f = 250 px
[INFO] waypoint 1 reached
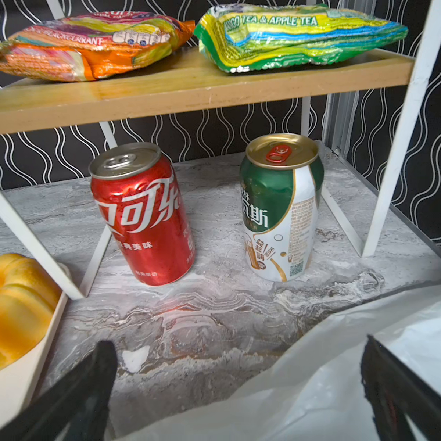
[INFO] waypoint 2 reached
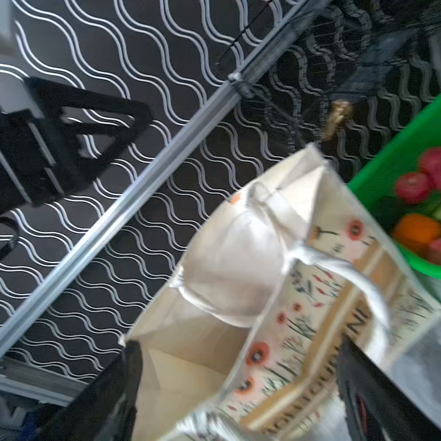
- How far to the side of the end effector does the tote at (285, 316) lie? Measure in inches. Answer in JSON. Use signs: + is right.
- {"right_in": 2.1}
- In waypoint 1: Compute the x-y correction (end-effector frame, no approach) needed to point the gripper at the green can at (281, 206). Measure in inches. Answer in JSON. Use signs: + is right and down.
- {"right_in": 1.3, "down_in": -0.5}
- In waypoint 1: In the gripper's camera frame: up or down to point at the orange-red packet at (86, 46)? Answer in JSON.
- {"result": "up"}
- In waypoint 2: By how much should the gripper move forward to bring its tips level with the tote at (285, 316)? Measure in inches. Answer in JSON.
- {"result_in": 5.4}
